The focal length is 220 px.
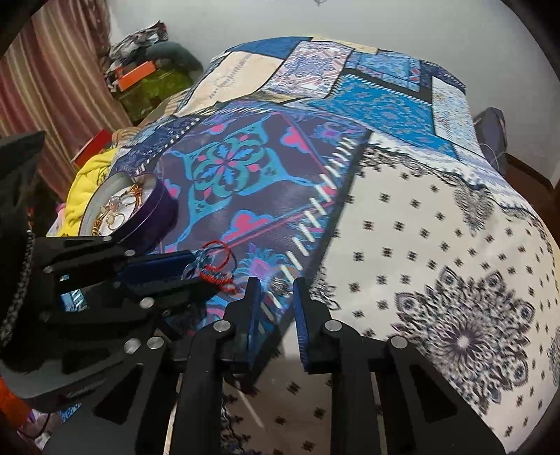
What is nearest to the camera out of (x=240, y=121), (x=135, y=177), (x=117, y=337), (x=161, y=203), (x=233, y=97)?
(x=117, y=337)

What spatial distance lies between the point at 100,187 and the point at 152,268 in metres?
0.137

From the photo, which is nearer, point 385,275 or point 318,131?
point 385,275

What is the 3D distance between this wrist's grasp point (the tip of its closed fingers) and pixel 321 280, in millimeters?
32

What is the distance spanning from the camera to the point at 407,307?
4.29 inches

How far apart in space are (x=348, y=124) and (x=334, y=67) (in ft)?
1.235

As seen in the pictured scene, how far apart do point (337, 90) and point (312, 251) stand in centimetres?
42.1

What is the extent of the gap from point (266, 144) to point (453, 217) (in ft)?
0.554

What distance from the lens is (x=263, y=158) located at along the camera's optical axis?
17.4 centimetres

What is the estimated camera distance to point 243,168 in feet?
0.573

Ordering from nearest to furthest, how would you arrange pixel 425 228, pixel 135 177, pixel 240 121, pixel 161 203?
pixel 425 228, pixel 161 203, pixel 135 177, pixel 240 121

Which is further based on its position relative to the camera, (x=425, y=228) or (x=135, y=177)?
(x=135, y=177)

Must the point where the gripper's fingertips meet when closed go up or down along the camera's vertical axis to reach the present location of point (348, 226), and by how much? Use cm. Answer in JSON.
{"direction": "up", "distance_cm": 4.0}

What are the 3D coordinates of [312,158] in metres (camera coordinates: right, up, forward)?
(0.032, 0.059, 0.165)

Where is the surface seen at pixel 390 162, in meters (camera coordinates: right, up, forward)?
(0.095, 0.056, 0.151)

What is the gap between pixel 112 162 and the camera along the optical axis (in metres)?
0.355

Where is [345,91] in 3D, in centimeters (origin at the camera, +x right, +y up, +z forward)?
(15.9, 30.5, 38.1)

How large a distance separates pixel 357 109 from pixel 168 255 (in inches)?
14.81

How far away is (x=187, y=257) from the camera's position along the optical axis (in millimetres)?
145

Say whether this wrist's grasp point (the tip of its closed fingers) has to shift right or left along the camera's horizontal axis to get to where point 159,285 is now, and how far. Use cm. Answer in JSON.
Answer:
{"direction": "left", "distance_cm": 6.5}

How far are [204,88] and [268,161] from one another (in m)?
0.451

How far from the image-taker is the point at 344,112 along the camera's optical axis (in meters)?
0.288

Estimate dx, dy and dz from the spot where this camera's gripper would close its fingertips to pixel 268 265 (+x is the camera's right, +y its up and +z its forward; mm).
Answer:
(-4, 13, 16)

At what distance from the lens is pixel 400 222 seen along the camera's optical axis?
5.19 inches

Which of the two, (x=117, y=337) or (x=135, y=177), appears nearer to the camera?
(x=117, y=337)

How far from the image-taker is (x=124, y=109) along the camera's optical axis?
126.4 cm

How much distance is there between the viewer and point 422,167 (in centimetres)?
14.1
